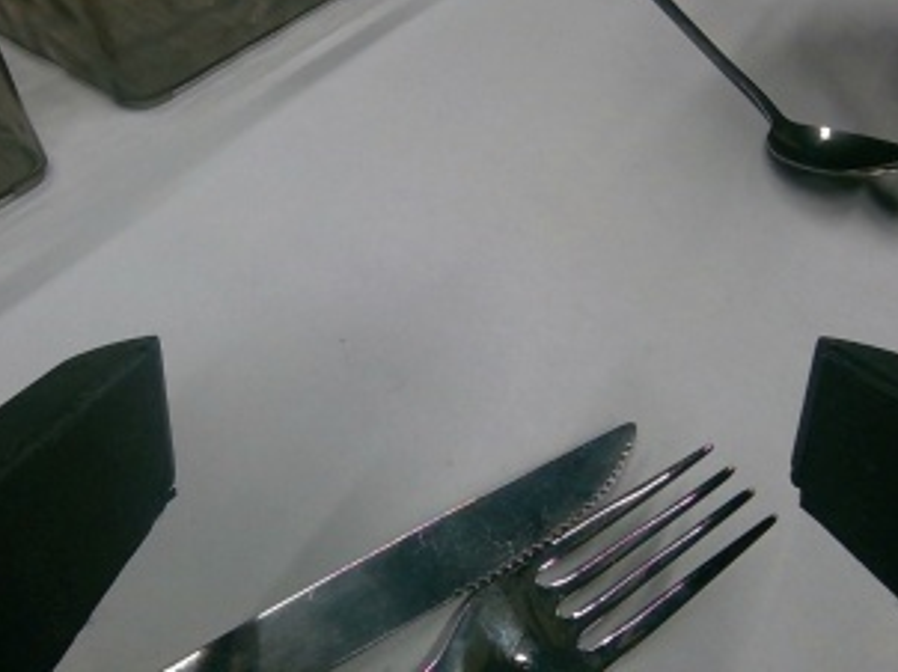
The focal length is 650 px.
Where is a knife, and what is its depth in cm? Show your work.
Location: (468, 545)
Edges: (395, 542), (431, 607)
Size in pixels = √((431 − 395)² + (607 − 542)²) = 74 px
Actual size ≈ 1.4 cm
Distance from the camera = focal length × actual size / size in pixels = 650 × 1.4 / 74 = 12.3 cm
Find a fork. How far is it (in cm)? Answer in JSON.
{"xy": [515, 628], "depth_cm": 11.9}
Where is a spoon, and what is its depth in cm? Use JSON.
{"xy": [822, 150], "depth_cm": 20.7}
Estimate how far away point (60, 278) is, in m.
0.160
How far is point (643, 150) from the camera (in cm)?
21.5
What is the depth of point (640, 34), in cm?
26.1
